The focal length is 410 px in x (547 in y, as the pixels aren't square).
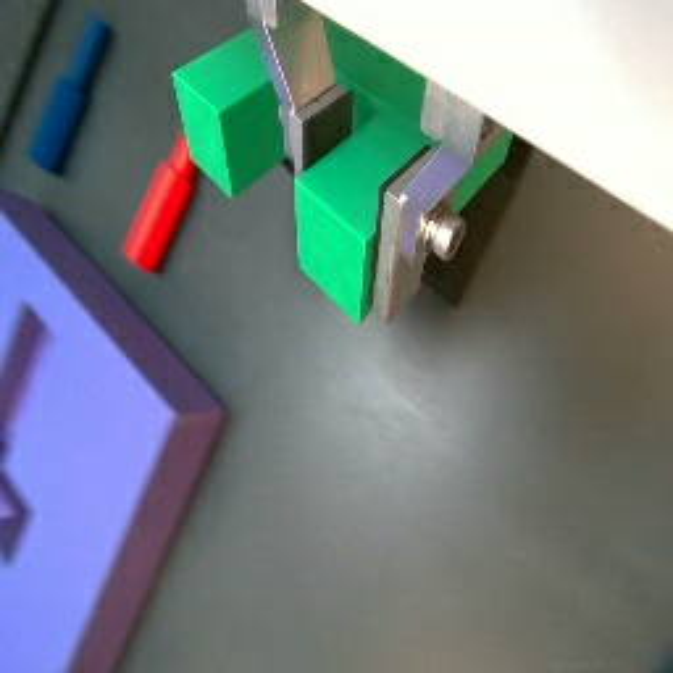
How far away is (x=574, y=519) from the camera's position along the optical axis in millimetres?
201

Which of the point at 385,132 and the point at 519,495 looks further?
the point at 519,495

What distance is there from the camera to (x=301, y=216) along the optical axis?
0.14 meters

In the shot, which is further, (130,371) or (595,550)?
(130,371)

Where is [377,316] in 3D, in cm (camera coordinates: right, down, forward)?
(2.8, -1.0, 24.2)

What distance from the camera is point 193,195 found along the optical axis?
0.29 m

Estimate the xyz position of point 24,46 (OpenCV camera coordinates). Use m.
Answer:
(-0.261, -0.189, 0.351)

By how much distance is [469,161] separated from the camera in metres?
0.11

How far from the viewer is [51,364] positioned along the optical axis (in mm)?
254

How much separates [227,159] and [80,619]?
0.698 ft

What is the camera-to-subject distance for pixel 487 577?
212 mm

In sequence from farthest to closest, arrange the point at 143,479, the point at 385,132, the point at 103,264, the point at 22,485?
the point at 103,264
the point at 22,485
the point at 143,479
the point at 385,132

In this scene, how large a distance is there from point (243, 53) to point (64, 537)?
0.23 m

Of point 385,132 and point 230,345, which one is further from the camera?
point 230,345

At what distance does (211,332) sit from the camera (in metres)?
0.28

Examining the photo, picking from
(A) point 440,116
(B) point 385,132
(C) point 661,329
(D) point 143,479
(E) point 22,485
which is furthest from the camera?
(E) point 22,485

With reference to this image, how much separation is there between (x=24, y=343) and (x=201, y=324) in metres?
0.12

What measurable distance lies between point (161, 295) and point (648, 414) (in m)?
0.29

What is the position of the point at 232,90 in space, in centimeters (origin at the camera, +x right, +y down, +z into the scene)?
(-3.8, -7.3, 16.1)

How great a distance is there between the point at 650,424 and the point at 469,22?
0.19 meters

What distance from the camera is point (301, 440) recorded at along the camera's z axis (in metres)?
0.25

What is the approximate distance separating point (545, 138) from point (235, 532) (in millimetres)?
247

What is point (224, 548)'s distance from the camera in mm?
265
